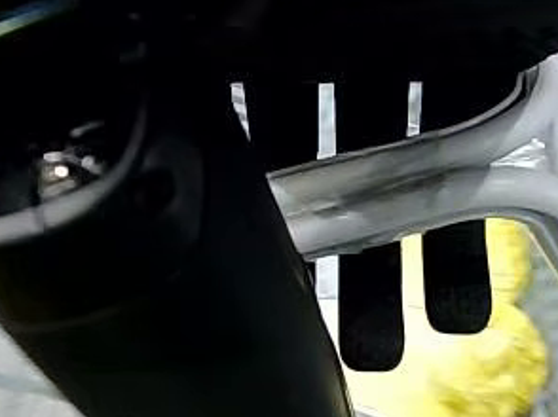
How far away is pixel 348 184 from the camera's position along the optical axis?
0.322 ft

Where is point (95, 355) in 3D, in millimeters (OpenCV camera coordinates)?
(-20, 16, 64)

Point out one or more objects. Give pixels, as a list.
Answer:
- yellow vegetable [479,340]

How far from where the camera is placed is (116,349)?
6.4 cm

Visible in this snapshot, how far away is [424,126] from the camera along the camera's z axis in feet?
0.326

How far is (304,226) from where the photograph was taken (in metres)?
0.100

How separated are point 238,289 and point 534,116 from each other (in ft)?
0.211

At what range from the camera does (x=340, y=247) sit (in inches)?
4.05

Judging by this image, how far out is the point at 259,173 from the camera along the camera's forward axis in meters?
0.068

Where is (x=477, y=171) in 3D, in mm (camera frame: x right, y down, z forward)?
(35, -7, 98)

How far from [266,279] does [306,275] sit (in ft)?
0.033

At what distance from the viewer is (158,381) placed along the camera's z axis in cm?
6.7

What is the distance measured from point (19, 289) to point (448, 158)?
6.9cm

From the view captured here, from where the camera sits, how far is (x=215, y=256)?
62mm

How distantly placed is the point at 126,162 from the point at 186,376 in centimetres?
2.7
